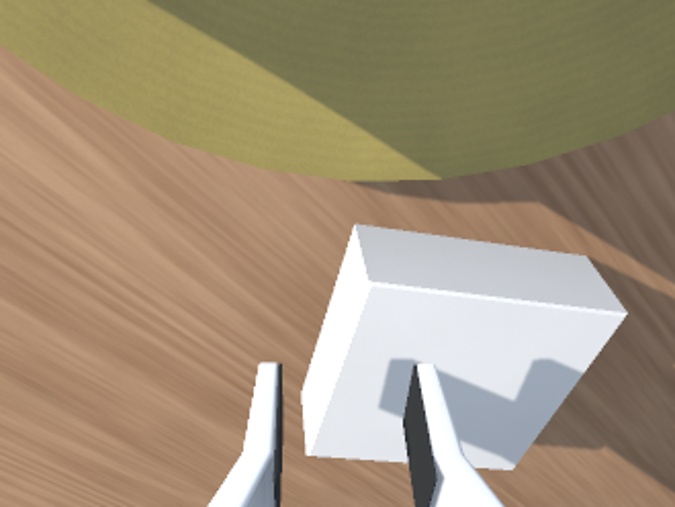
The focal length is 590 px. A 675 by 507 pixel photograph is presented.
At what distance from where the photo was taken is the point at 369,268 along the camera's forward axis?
15.5cm

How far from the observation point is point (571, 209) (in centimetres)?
17.8

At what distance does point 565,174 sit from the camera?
17.0 cm

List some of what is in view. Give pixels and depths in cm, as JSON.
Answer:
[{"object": "box", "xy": [461, 321], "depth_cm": 16.2}]

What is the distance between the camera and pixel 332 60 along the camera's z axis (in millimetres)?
130
